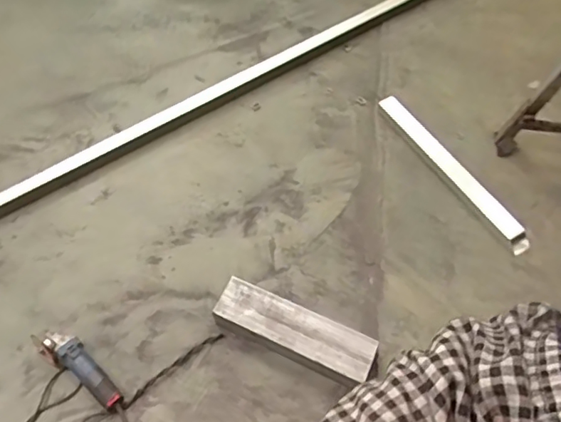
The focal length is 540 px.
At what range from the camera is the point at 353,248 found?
5.119 ft

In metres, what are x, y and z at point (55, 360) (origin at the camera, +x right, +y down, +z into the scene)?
(-0.567, 0.377, 1.368)

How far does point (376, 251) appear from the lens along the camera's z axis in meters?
1.545

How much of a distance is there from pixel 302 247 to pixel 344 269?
0.145 m

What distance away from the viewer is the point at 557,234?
60.73 inches

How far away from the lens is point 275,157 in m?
1.779

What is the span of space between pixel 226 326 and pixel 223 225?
0.330 m

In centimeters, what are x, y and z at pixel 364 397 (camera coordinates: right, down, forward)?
(4.6, 10.2, 29.8)

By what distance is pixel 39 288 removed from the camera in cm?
154.0

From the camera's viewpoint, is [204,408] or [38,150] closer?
[204,408]

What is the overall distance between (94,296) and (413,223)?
3.116 ft

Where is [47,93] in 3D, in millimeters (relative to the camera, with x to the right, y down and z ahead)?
(-892, -448, 2072)

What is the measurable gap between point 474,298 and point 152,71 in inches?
53.41

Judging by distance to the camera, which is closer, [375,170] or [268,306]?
[268,306]

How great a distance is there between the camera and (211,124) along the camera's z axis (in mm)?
1844

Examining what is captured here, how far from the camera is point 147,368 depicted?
139.6 centimetres

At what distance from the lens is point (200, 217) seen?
5.504 feet

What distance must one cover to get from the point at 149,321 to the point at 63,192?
0.555 m

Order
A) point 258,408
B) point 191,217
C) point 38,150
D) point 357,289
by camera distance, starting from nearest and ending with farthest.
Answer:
1. point 258,408
2. point 357,289
3. point 191,217
4. point 38,150

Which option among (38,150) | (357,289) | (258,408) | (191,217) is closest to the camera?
(258,408)

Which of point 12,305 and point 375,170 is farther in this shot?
point 375,170

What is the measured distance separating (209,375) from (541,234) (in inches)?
39.34

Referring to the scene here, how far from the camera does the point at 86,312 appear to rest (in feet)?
4.905
